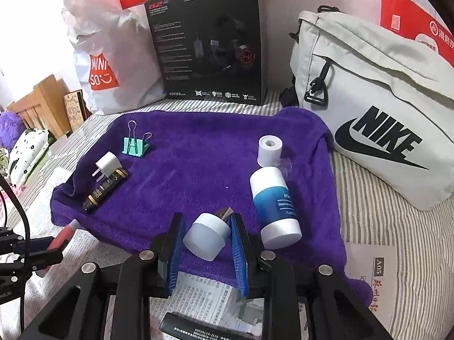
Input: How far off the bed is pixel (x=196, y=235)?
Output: 0.081 metres
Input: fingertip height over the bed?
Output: 0.065 metres
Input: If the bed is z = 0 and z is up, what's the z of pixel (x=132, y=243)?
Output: 0.036 metres
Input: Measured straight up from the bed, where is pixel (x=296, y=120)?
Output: 0.039 metres
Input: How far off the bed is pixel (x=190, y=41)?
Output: 0.131 metres
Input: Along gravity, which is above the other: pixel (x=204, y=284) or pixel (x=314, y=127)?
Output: pixel (x=314, y=127)
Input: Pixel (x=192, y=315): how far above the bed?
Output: 0.000 metres
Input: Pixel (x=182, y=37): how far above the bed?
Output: 0.141 metres
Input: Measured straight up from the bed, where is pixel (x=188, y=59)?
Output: 0.095 metres
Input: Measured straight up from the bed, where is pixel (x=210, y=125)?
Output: 0.022 metres
